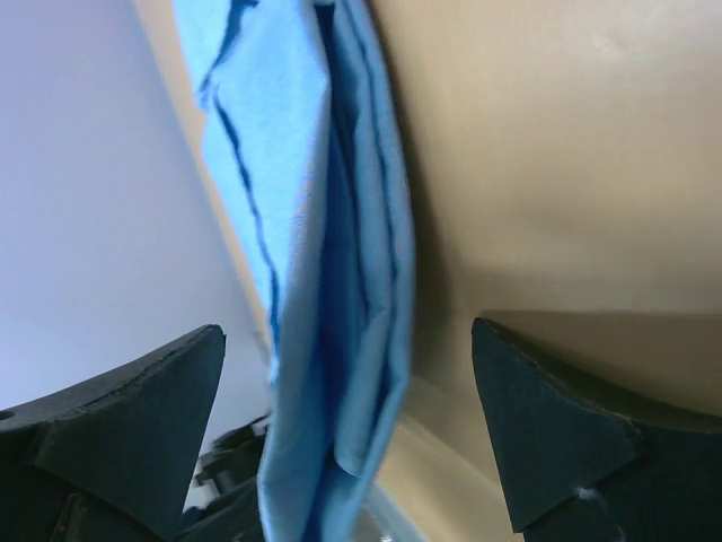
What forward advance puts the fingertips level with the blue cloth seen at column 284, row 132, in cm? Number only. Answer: 7.6
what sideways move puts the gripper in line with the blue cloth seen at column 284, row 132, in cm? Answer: left 2.6
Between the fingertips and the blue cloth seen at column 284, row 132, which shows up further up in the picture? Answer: the blue cloth seen at column 284, row 132
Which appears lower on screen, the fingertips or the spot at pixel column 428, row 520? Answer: the spot at pixel column 428, row 520
